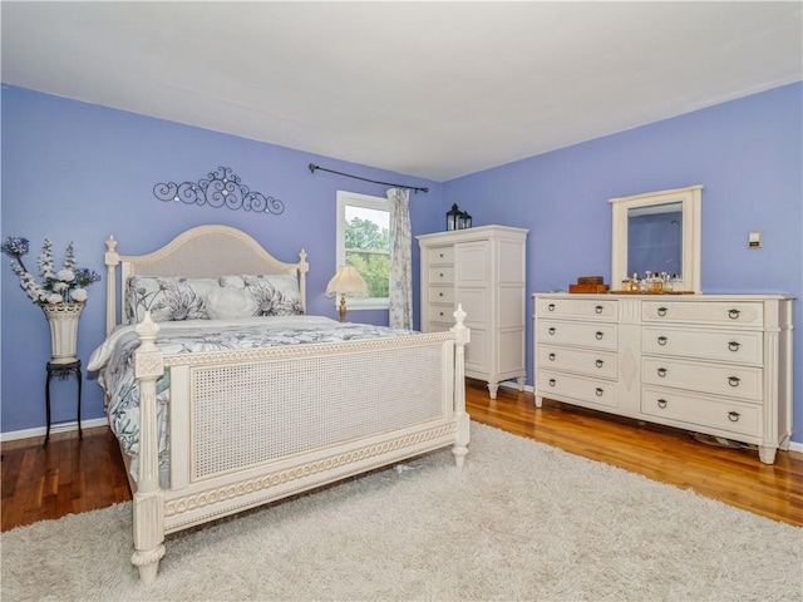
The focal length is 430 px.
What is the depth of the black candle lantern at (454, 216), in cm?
487.1
